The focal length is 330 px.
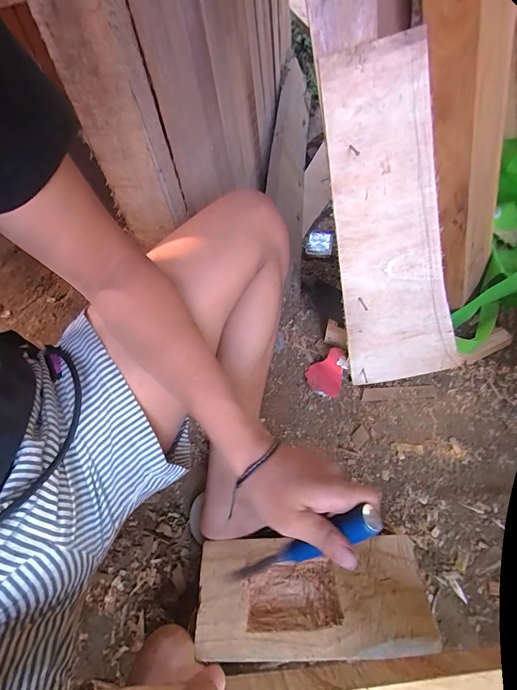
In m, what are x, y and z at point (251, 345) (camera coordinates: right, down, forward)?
(-0.009, 0.000, 0.432)

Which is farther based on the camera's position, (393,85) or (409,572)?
(409,572)

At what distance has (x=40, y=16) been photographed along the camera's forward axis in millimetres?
372

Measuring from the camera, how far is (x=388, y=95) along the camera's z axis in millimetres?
348

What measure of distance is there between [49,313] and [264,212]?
62.1cm

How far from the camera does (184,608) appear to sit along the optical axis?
433 millimetres

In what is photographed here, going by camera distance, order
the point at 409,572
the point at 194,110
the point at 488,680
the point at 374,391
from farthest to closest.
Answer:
the point at 374,391 → the point at 194,110 → the point at 409,572 → the point at 488,680

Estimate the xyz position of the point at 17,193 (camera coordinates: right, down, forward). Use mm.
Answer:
(-155, -97, 215)

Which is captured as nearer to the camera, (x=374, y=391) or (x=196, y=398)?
(x=196, y=398)

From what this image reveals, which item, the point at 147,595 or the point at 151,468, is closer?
the point at 151,468

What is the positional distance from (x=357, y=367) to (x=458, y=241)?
277 mm

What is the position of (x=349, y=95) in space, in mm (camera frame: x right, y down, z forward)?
(94, -257, 343)

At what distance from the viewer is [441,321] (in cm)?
52.7

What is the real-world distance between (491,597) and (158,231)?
0.710 m

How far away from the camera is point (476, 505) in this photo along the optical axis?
49.4cm

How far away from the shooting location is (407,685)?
0.843 ft

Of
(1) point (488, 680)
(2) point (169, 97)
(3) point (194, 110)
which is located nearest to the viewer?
(1) point (488, 680)

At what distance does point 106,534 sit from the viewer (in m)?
0.310

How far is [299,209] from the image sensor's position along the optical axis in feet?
2.820

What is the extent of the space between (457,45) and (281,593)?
2.441ft

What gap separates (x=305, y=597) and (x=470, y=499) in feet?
0.938

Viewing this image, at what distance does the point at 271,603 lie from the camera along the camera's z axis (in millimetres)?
405

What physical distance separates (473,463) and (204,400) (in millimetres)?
476
